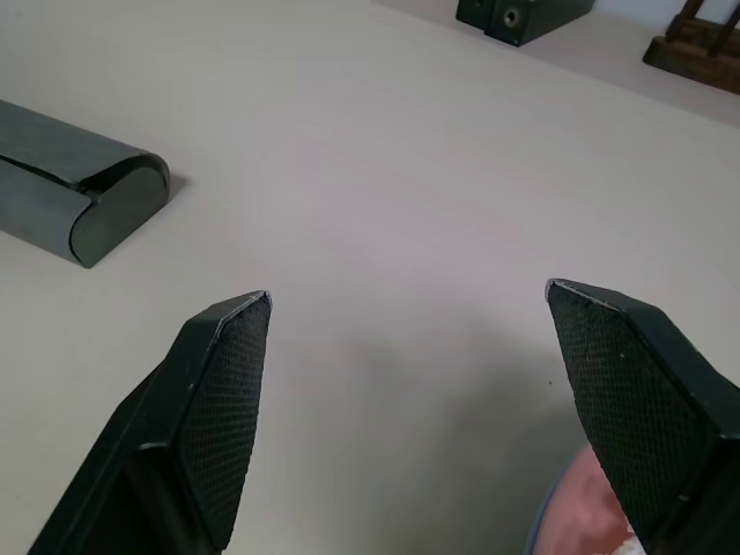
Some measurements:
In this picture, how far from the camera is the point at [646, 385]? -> 6.7 cm
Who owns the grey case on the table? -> The photo can't tell.
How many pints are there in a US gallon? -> There are eight US pints in a US gallon.
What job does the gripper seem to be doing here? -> Unclear; it's open and holding nothing.
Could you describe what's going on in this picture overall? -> Two dark gripper fingers with textured inner pads reach over a pale tabletop. A grey folded case lies on the left, and a rounded pink thing with a bluish edge is partly hidden at the lower right. Along the top edge there are parts of a black boxy object and a brown wooden one.
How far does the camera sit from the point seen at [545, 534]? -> 12.5 cm
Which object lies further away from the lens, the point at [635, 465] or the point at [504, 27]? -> the point at [504, 27]
